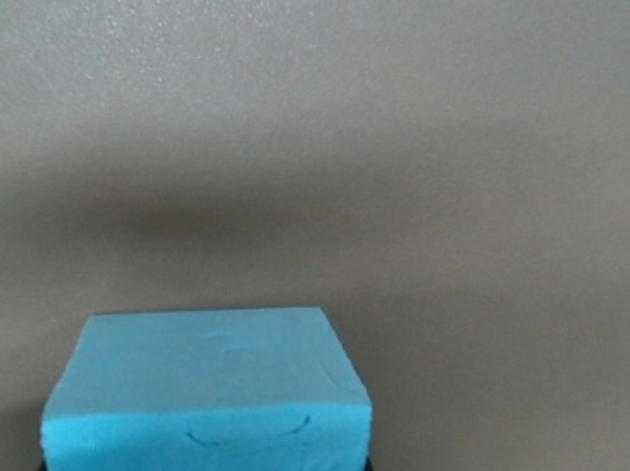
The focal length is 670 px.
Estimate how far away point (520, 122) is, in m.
0.177
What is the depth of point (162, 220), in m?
0.173
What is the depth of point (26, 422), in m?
0.180
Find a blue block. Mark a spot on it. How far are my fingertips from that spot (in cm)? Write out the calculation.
Where the fingertips would meet: pixel (211, 465), depth ≈ 16.4 cm
Blue block: pixel (207, 434), depth ≈ 12.3 cm
Forward = object depth − fingertip depth = 12.3 − 16.4 = -4.1 cm
Right of the fingertips ≈ 0.2 cm
Down from the fingertips ≈ -2.2 cm
Distance = √(forward² + right² + down²) = √((-4.1)² + 0.2² + (-2.2)²) = 4.7 cm
